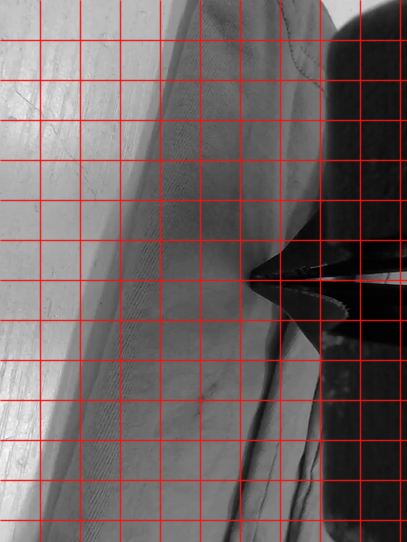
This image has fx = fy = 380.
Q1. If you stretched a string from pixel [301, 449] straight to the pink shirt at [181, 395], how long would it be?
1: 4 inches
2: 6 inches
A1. 1

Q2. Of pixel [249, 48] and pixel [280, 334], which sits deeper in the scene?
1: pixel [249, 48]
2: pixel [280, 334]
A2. 2

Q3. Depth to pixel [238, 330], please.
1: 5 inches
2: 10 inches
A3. 1

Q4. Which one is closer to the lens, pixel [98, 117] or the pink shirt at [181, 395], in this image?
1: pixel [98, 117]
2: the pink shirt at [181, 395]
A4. 1

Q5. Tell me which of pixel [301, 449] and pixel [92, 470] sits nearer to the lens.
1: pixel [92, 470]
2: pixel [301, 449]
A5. 1

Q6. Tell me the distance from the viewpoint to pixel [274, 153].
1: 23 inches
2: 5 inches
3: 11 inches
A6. 2

